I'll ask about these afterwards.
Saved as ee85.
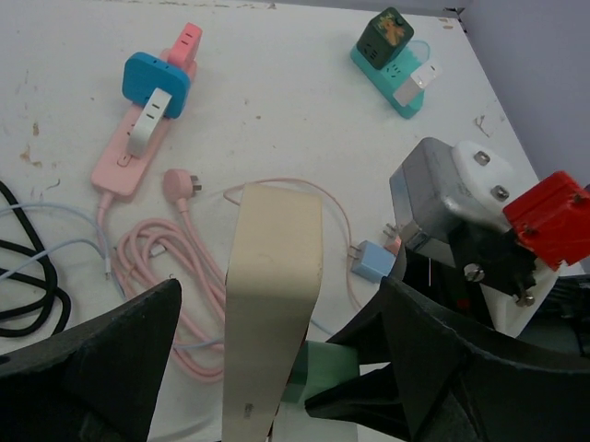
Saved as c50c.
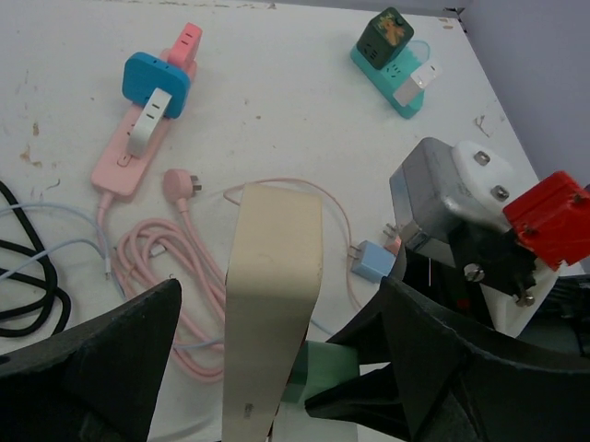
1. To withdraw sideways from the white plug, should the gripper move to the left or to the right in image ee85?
right
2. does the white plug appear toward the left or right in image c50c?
left
